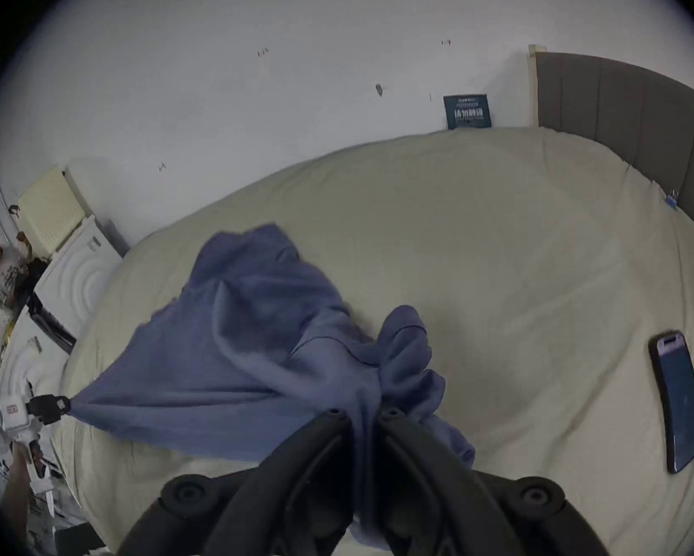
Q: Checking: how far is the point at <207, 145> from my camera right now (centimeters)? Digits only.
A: 78.7
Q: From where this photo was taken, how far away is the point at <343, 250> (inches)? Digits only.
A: 12.8
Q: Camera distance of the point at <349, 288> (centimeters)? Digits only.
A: 27.0
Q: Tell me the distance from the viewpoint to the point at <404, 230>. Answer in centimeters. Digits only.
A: 31.7
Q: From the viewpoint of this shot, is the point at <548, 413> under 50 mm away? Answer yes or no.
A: no
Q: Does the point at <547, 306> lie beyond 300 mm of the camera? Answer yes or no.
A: no
